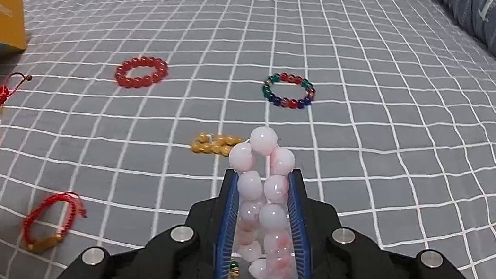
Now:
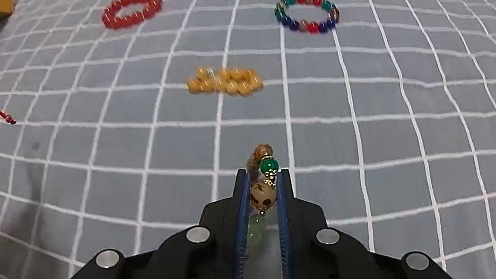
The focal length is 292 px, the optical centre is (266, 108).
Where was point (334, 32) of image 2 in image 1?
[309, 108]
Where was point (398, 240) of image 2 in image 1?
hidden
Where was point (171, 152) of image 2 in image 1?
[178, 198]
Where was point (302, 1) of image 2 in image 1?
[285, 79]
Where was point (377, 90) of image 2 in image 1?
[340, 157]
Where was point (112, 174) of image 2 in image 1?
[128, 210]
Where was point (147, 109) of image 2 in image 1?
[158, 163]
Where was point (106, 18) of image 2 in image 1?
[119, 76]
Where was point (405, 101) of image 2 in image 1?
[362, 166]
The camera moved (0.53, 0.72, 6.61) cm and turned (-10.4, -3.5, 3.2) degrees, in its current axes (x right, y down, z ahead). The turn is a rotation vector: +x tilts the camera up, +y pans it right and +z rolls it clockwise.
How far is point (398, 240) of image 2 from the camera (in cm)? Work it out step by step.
In image 1: hidden, so can't triangulate
Depth by eye: about 15.5 cm
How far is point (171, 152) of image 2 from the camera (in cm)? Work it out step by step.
In image 1: (178, 198)
Lens distortion: too large to triangulate
Depth by eye: about 19.6 cm
